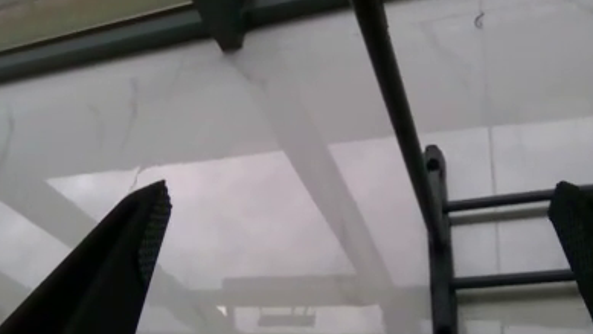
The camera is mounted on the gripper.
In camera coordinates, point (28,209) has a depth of 1.2 m.
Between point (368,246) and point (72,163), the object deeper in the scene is point (72,163).
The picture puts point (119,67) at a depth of 1.5 m.
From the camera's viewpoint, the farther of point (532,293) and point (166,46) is point (166,46).
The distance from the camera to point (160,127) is 1.2 m.
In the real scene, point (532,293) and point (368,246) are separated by 0.3 m, point to point.
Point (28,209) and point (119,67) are 0.5 m apart.
